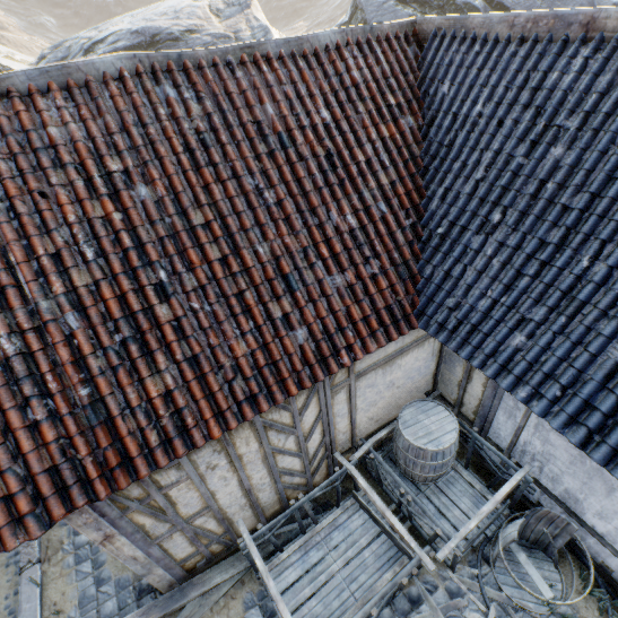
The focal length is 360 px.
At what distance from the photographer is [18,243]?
3.69m

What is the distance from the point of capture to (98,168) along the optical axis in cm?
406

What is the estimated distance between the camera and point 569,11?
4060 mm

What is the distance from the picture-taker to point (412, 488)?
590cm

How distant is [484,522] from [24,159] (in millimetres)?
7541

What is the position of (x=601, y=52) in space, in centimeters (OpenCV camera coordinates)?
(318, -278, 387)

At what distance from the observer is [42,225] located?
3.80 m

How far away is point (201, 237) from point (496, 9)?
65.7 ft

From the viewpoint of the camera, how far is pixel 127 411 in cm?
367

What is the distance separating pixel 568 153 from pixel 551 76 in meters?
1.06

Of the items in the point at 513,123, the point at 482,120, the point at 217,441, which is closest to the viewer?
the point at 217,441

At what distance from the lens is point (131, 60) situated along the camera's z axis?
430cm

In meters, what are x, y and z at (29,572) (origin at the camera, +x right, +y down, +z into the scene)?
(-4.30, 4.08, 5.67)

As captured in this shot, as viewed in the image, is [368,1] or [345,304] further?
[368,1]

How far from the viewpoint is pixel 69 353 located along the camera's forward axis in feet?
11.9

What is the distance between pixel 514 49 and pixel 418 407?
5143mm

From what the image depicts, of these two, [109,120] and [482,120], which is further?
[482,120]

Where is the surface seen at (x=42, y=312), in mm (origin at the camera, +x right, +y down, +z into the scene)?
(-2572, 40, 3598)

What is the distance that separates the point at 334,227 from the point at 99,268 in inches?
108

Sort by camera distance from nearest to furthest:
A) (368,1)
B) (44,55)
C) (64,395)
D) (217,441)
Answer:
(64,395) → (217,441) → (368,1) → (44,55)

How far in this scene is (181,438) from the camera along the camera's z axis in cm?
374

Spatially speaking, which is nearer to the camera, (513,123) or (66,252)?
(66,252)

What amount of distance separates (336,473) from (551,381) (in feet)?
10.5
